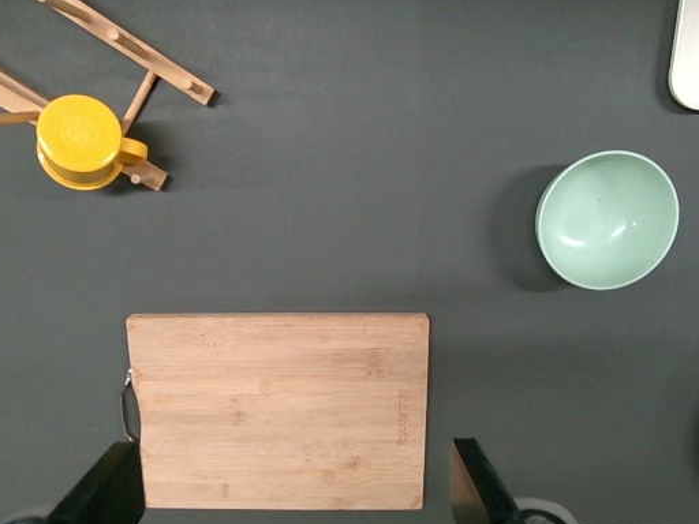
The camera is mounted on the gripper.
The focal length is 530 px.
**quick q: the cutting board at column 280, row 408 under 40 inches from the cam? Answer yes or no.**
yes

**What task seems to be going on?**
The gripper seems to be about to handle kitchen items, but the exact task isn't clear.

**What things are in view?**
Wooden rack, yellow mug, green bowl, wooden board, part of a white object, gripper fingers

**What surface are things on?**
A plain dark grey surface

